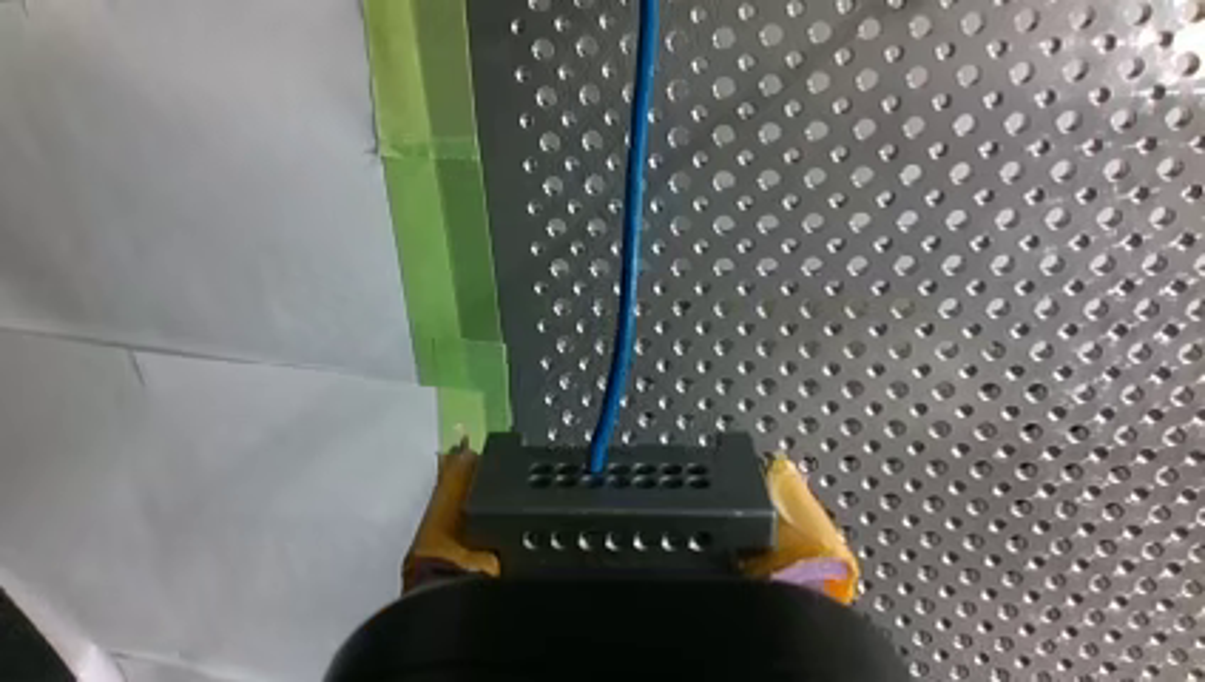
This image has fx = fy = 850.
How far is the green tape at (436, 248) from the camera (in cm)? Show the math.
Actual span ≈ 4.9 cm
Edges: (394, 225), (487, 214)
Span in pixels = √((487 − 394)² + (225 − 214)²) = 94 px
Depth = focal length × actual span / span in pixels = 850 × 4.9 / 94 = 44.3 cm
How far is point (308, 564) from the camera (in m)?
0.527
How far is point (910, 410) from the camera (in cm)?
40.7
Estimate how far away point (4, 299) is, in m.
0.506
